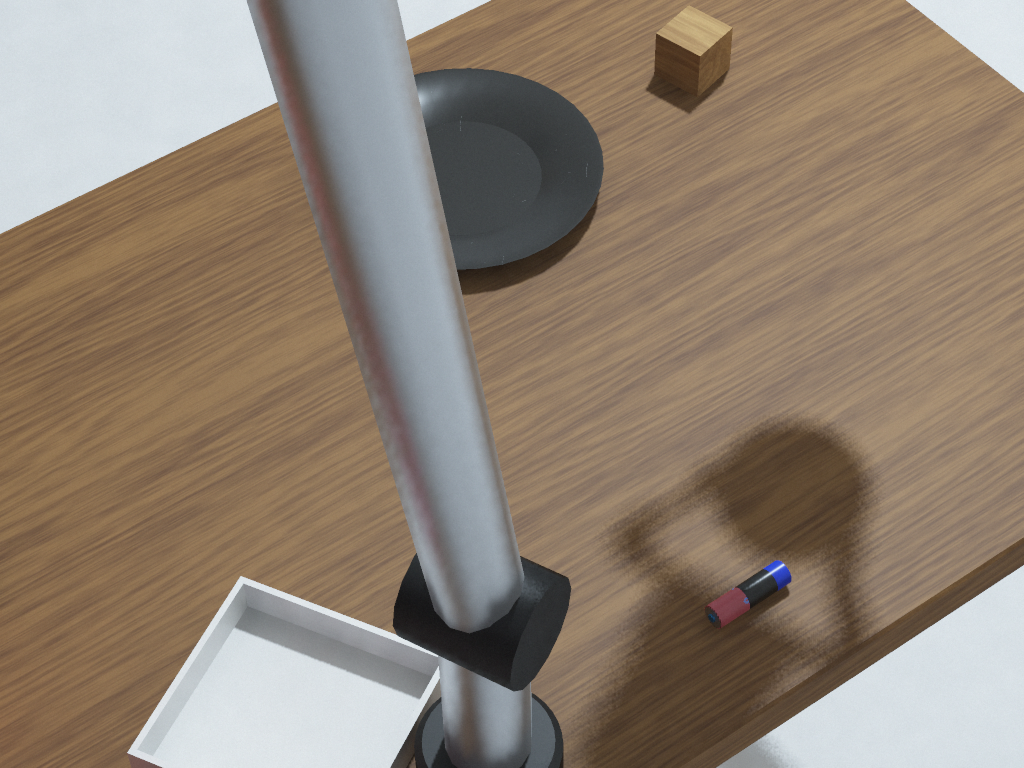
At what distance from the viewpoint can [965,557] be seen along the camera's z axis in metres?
1.221

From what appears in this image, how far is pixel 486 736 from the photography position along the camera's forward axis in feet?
3.496

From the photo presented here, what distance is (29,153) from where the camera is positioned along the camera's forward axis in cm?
233.0

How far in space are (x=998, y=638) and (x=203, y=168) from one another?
873mm

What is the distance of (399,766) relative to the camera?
3.704ft

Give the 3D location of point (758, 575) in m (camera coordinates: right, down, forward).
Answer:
(0.133, 0.103, 1.198)

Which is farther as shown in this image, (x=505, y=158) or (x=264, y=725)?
(x=505, y=158)

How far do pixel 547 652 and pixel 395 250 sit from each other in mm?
343

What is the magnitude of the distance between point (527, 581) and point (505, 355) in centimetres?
34.2

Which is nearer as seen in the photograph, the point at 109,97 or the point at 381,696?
the point at 381,696

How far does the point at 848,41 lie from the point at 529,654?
0.641m

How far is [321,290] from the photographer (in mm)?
1356

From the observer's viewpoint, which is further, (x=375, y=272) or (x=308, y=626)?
(x=308, y=626)

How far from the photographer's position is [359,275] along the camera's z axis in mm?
750

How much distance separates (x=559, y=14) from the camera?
1.516 meters

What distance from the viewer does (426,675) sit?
1174 millimetres

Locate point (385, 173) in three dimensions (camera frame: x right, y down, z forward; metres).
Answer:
(-0.040, -0.067, 0.703)
